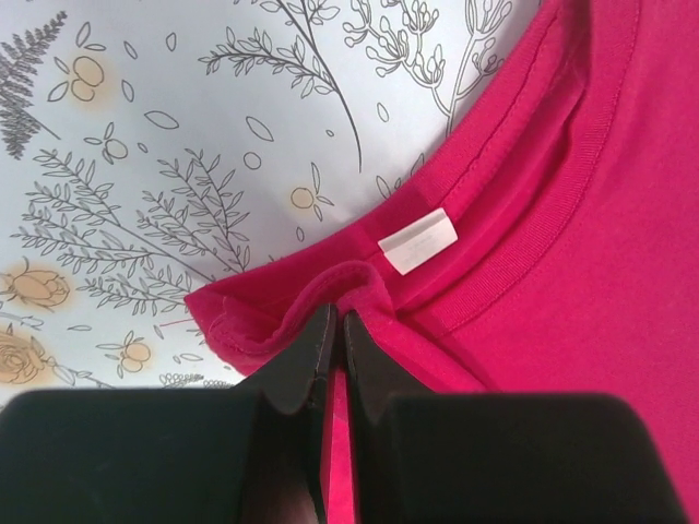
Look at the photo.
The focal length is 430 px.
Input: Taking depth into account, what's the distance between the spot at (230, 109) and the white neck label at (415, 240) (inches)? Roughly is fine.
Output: 3 in
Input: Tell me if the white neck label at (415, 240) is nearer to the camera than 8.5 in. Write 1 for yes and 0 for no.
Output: 1
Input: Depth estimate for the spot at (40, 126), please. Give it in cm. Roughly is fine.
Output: 14 cm
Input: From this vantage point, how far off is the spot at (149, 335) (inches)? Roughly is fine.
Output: 7 in
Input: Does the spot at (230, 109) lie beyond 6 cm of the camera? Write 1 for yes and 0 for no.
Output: 1
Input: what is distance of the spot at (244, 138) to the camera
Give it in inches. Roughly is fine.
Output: 6 in
